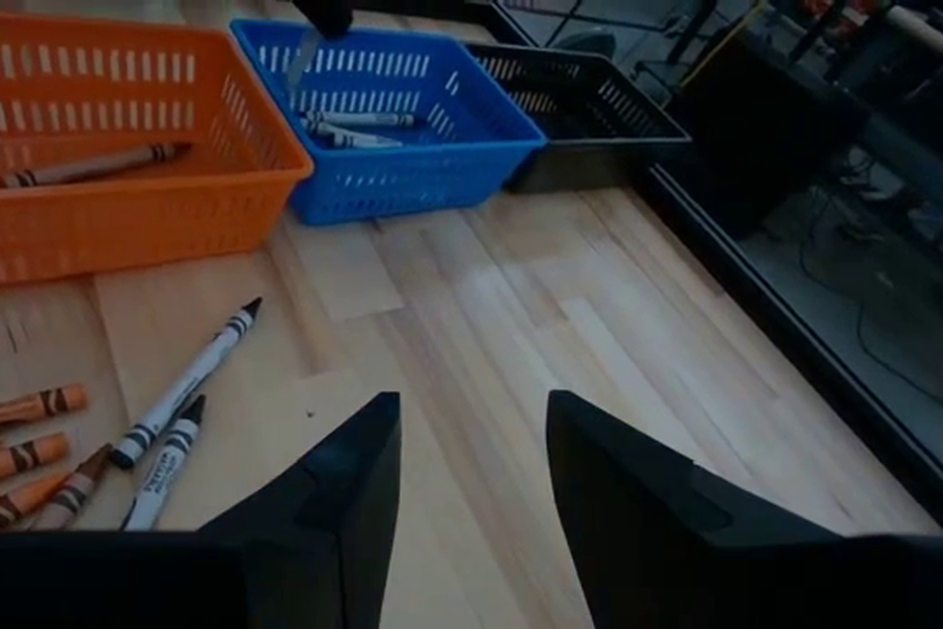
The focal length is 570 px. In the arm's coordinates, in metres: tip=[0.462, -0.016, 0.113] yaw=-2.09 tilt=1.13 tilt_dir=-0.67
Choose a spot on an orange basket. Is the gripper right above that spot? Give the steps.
Orange basket: pixel (0, 93)
Going straight down, the gripper lands at: (338, 596)
Error right in the image ~ -0.181 m
Error up in the image ~ 0.180 m
Image right, in the arm's axes = (cos(yaw), sin(yaw)) = (cos(-2.09), sin(-2.09)) = (-0.496, -0.868)
Image up, in the arm's axes = (-sin(yaw), cos(yaw)) = (0.868, -0.496)
Move = error right * image right + error up * image up = -0.181 * (-0.496, -0.868) + 0.180 * (0.868, -0.496) = (0.246, 0.068) m
Target = tip + move = (0.462, -0.016) + (0.246, 0.068) = (0.708, 0.052) m
Length of the move = sqrt(0.246**2 + 0.068**2) = 0.255 m
Lined up (within 0.02 m)? 0.255 >= 0.02, so no
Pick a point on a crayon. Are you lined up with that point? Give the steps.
Crayon: pixel (137, 442)
Going straight down, the gripper lands at: (338, 596)
Error right in the image ~ -0.078 m
Error up in the image ~ 0.040 m
Image right, in the arm's axes = (cos(yaw), sin(yaw)) = (cos(-2.09), sin(-2.09)) = (-0.496, -0.868)
Image up, in the arm's axes = (-sin(yaw), cos(yaw)) = (0.868, -0.496)
Move = error right * image right + error up * image up = -0.078 * (-0.496, -0.868) + 0.040 * (0.868, -0.496) = (0.073, 0.048) m
Target = tip + move = (0.462, -0.016) + (0.073, 0.048) = (0.535, 0.032) m
Length of the move = sqrt(0.073**2 + 0.048**2) = 0.087 m
Lined up (within 0.02 m)? 0.087 >= 0.02, so no
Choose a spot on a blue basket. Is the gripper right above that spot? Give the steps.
Blue basket: pixel (381, 70)
Going straight down, the gripper lands at: (338, 596)
Error right in the image ~ -0.013 m (measured parallel to the ground, though from here the point appears right of the landing spot)
Error up in the image ~ 0.301 m
Image right, in the arm's axes = (cos(yaw), sin(yaw)) = (cos(-2.09), sin(-2.09)) = (-0.496, -0.868)
Image up, in the arm's axes = (-sin(yaw), cos(yaw)) = (0.868, -0.496)
Move = error right * image right + error up * image up = -0.013 * (-0.496, -0.868) + 0.301 * (0.868, -0.496) = (0.268, -0.138) m
Target = tip + move = (0.462, -0.016) + (0.268, -0.138) = (0.730, -0.154) m
Length of the move = sqrt(0.268**2 + (-0.138)**2) = 0.301 m
Lined up (within 0.02 m)? 0.301 >= 0.02, so no
